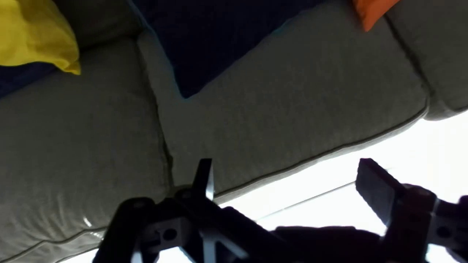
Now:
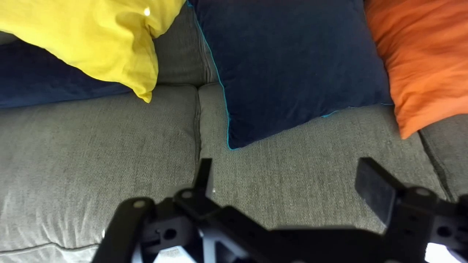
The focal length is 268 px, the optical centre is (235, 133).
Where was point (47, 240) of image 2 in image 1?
[38, 240]
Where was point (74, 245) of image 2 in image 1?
[64, 237]
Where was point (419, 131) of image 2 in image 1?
[385, 16]
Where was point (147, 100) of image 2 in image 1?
[77, 72]
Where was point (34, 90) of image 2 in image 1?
out of view
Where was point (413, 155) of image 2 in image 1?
[381, 47]
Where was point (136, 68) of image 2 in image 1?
[44, 39]
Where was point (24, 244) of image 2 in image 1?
[18, 250]
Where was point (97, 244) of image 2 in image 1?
[85, 230]
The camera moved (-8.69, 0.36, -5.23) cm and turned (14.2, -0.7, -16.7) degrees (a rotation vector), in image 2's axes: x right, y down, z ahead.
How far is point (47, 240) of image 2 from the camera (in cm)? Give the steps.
In image 1: (38, 240)
Lens distortion: small
Corrected for the turn = (38, 240) rotated by (-14.2, 0.7, 16.7) degrees = (-13, 253)
Shift in x = -13 − 47 = -60 px
Pixels from centre = -13 − 235 = -248 px
Depth = (focal length × move right − pixels from centre × move ahead) / shift = (268 × (-8.69) − (-248) × (-5.23)) / (-60) = (-2328.92 − 1297.04) / (-60) = -3625.96 / (-60) = 60.4 cm
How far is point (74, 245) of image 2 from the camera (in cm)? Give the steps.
In image 1: (64, 237)
Lens distortion: small
Corrected for the turn = (64, 237) rotated by (-14.2, 0.7, 16.7) degrees = (15, 258)
Shift in x = 15 − 74 = -59 px
Pixels from centre = 15 − 235 = -220 px
Depth = (focal length × move right − pixels from centre × move ahead) / shift = (268 × (-8.69) − (-220) × (-5.23)) / (-59) = (-2328.92 − 1150.6) / (-59) = -3479.52 / (-59) = 59.0 cm
